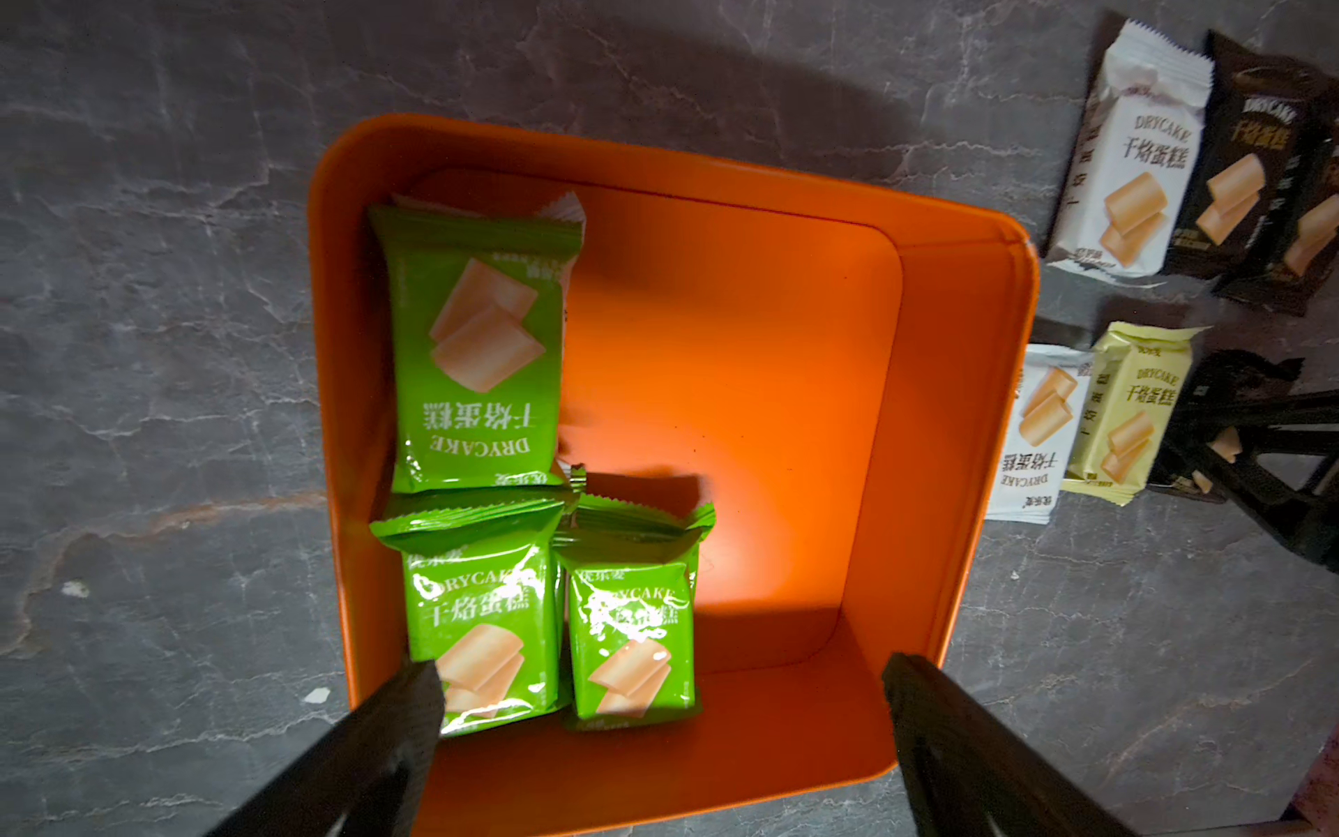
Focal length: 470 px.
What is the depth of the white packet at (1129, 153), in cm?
19.0
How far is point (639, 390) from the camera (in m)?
0.17
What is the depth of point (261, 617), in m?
0.17
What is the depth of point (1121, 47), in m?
0.18
